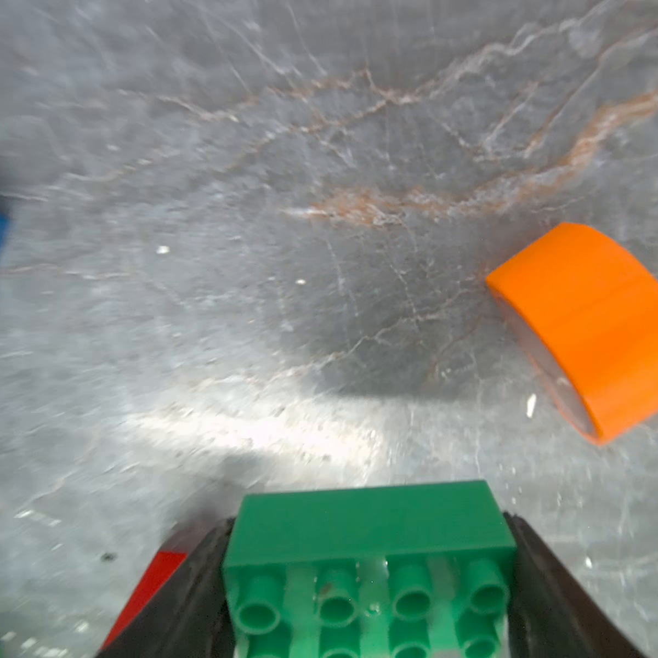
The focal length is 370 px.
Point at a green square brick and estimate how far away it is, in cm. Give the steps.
Position in the image: (361, 572)
Opposite edges: (223, 569), (512, 569)
Apparent span = 512 - 223 = 289 px
Actual span ≈ 6.2 cm
Depth = focal length · actual span / apparent span = 370 · 6.2 / 289 = 7.9 cm
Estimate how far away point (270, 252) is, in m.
0.125
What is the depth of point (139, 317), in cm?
13.0
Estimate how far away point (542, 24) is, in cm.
10.9
